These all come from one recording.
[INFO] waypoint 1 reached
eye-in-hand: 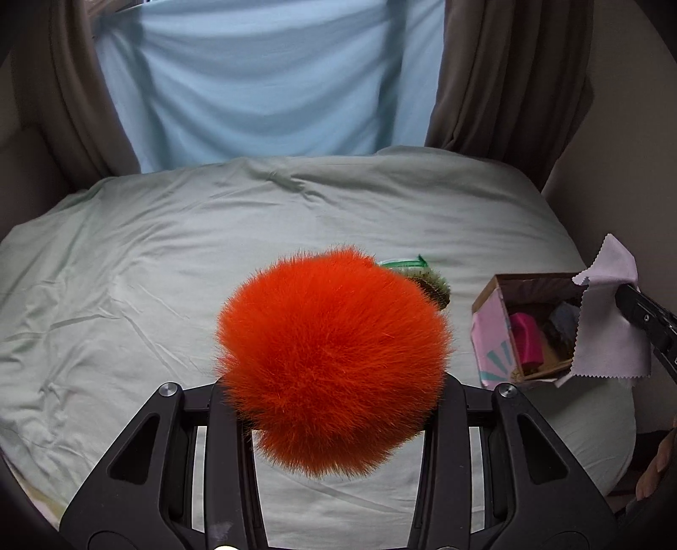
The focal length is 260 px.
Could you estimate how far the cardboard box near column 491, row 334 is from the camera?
Approx. 333 millimeters

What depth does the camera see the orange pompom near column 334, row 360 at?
Approx. 63 millimeters

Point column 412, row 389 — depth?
Approx. 62 millimeters

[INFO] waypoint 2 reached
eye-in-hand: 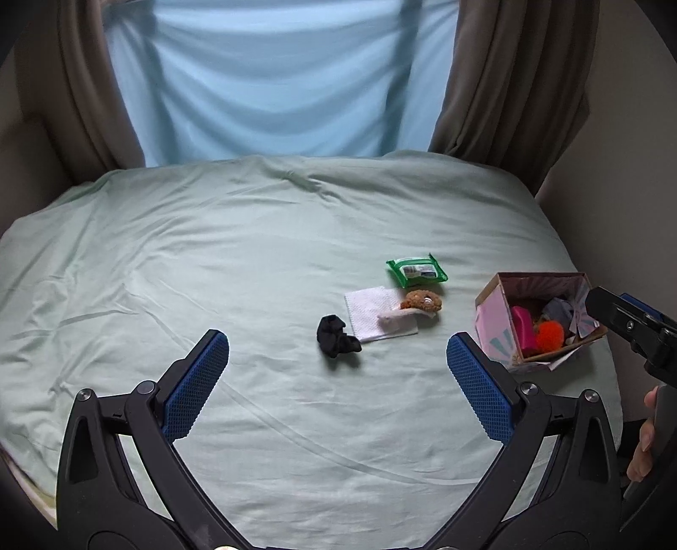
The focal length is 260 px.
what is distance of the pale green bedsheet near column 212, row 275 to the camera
Approx. 473 millimeters

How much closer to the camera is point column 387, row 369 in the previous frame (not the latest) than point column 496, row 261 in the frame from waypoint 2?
490 millimeters

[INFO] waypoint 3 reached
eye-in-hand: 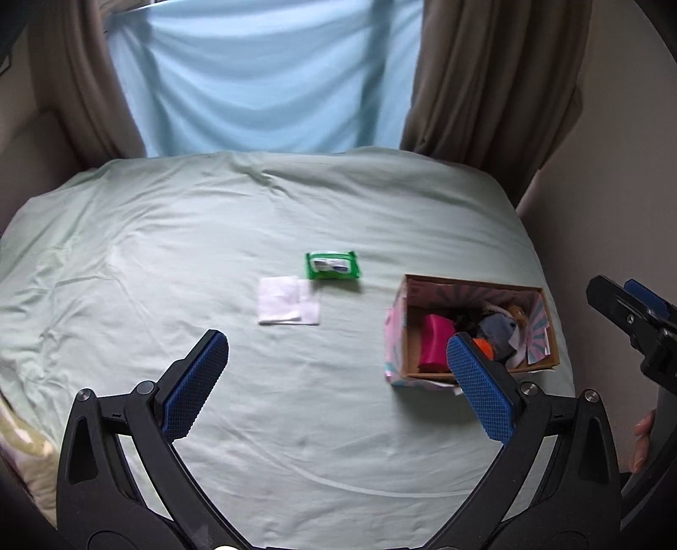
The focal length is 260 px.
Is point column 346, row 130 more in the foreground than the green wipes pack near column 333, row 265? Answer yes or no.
No

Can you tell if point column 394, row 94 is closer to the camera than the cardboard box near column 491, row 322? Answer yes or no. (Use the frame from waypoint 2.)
No

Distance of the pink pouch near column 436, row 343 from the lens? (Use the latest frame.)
Approx. 403 millimeters

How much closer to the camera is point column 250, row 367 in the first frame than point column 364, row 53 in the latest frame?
557 millimeters

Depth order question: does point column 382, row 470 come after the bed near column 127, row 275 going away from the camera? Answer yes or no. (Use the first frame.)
No

